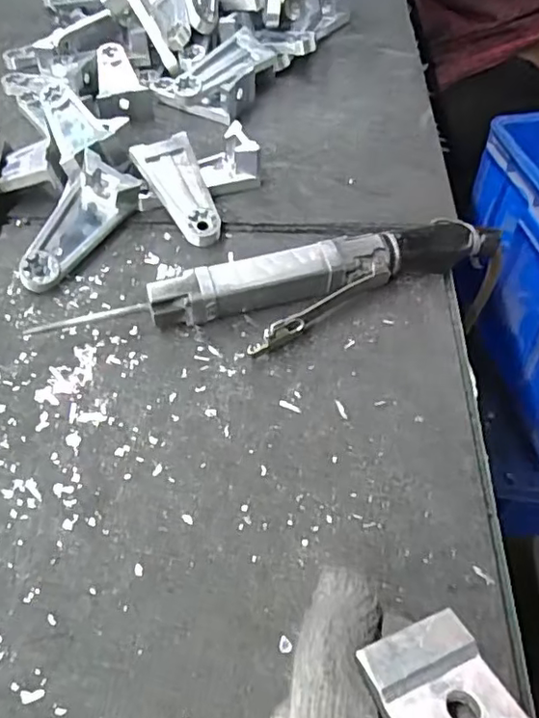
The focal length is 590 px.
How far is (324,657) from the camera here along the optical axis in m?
0.17

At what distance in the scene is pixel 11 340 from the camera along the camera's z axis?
34.3 cm

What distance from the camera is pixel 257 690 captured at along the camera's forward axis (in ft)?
0.79

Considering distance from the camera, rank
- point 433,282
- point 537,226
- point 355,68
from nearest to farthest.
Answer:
point 433,282
point 355,68
point 537,226

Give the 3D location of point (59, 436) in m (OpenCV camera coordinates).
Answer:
(-0.111, 0.040, 0.306)

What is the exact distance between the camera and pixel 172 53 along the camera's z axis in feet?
1.69

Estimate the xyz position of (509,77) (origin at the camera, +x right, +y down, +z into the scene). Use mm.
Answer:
(350, -414, 868)

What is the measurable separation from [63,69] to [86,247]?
257mm

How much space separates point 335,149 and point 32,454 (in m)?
0.32

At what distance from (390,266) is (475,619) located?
192 millimetres

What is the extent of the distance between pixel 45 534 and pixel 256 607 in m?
0.10

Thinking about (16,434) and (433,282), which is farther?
(433,282)

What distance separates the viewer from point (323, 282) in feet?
1.16

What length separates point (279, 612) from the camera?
0.26 meters

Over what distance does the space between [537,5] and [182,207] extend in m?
0.70

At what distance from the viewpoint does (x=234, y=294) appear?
33.9 cm

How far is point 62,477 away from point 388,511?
15.9cm

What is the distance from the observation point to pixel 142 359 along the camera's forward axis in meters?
0.34

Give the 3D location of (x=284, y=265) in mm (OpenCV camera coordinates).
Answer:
(9, -56, 349)

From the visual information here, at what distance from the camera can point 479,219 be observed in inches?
35.91

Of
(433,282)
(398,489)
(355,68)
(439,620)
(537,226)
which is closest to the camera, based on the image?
(439,620)

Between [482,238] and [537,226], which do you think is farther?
[537,226]

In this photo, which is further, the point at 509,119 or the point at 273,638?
the point at 509,119
